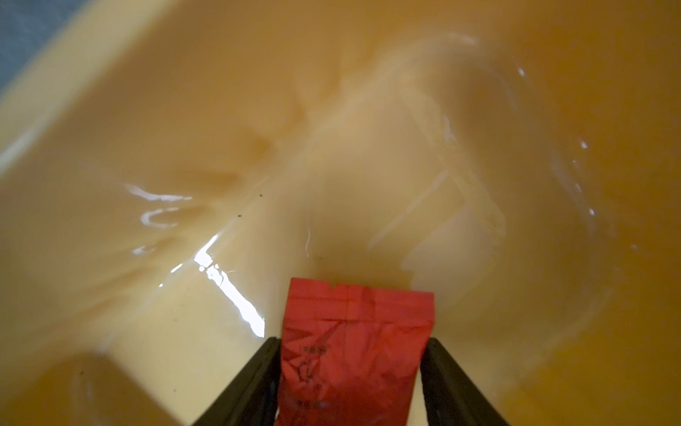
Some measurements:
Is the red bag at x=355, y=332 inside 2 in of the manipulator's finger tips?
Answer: yes
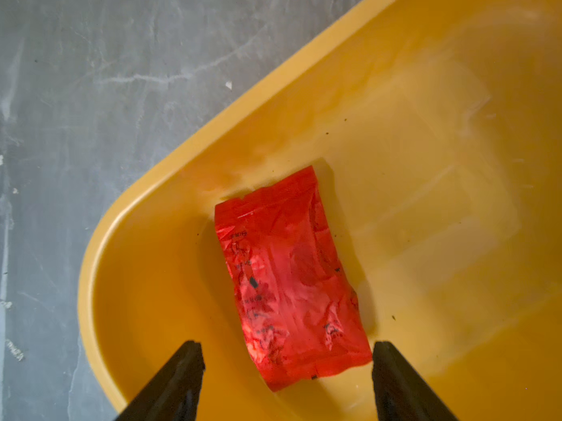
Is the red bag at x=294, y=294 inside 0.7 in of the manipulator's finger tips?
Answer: no
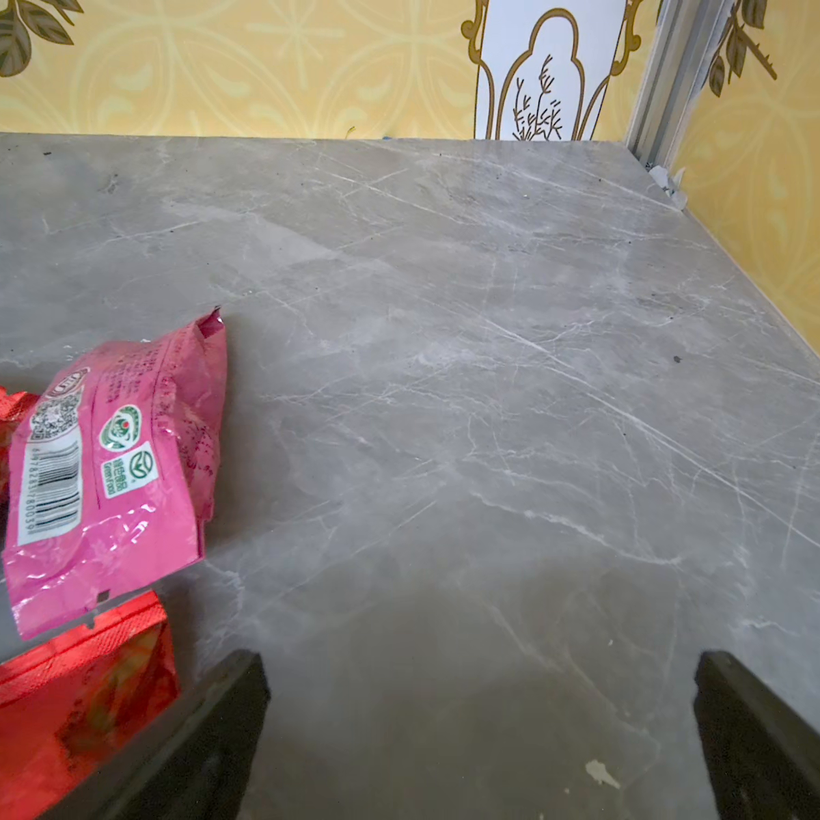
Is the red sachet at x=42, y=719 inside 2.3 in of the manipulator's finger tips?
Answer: no
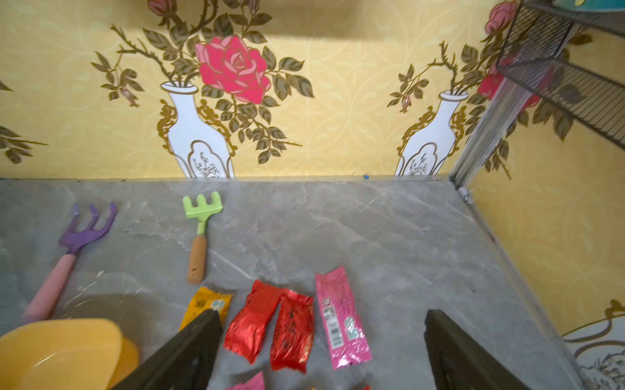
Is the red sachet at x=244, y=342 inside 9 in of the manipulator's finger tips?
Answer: no
